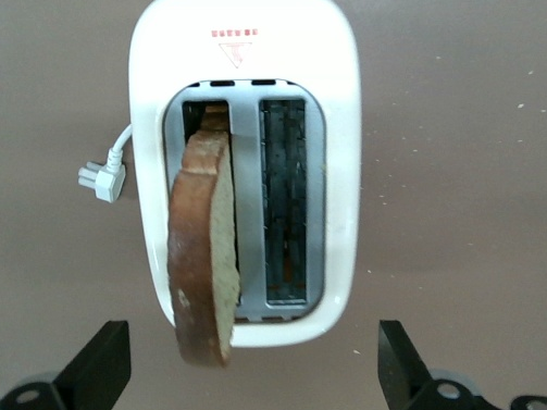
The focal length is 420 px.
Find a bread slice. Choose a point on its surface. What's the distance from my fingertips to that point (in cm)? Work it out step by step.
Where the fingertips would meet: at (255, 329), depth ≈ 16.4 cm
Bread slice: at (204, 278), depth ≈ 17.0 cm
Ahead = object depth − fingertip depth = 17.0 − 16.4 = 0.6 cm
Right of the fingertips ≈ -2.1 cm
Down from the fingertips ≈ -1.8 cm
Straight-line distance = √(ahead² + right² + down²) = √(0.6² + (-2.1)² + (-1.8)²) = 2.8 cm
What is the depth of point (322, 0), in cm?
21.5
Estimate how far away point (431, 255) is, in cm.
42.8
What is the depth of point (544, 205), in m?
0.413
